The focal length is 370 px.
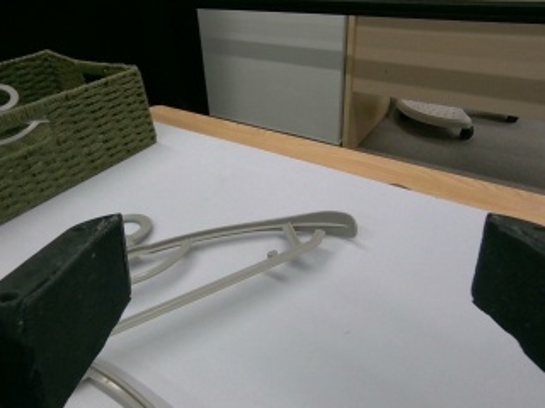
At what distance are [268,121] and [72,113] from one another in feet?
4.56

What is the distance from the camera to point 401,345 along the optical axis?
282mm

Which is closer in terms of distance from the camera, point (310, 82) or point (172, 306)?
point (172, 306)

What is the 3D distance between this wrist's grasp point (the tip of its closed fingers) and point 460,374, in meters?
0.23

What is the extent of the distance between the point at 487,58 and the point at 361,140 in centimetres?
69.0

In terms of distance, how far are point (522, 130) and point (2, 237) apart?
212.6 cm

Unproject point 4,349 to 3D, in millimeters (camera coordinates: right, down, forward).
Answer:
(-41, 22, 55)

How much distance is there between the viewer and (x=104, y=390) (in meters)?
0.26

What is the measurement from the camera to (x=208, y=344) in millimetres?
291

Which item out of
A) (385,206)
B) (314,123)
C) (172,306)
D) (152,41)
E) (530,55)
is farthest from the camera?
(314,123)

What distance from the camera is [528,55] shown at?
3.806 feet

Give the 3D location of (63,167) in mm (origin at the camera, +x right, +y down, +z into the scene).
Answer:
(-273, -48, 478)

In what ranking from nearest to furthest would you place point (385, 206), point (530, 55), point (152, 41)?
point (385, 206) → point (530, 55) → point (152, 41)

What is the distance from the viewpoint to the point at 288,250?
353 mm

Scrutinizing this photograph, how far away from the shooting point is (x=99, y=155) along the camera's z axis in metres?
0.52

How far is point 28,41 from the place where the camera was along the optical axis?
115.9 centimetres

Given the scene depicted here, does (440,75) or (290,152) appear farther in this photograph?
(440,75)

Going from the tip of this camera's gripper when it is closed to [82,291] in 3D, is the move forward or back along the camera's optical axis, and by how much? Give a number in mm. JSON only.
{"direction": "back", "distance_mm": 43}

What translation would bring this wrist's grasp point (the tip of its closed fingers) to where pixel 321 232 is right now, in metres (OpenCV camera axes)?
(0.042, 0.022, 0.262)

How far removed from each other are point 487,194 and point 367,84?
3.748ft

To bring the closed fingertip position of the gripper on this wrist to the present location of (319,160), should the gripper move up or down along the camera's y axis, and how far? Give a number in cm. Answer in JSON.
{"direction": "up", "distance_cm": 7.0}

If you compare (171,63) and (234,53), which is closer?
(171,63)

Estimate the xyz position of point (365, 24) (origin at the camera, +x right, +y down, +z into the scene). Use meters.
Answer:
(0.345, -0.668, 1.375)

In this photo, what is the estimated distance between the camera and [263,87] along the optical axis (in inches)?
67.78

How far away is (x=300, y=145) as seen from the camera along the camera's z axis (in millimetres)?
584

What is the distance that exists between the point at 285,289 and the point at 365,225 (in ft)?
0.40

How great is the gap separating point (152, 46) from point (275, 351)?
1510 millimetres
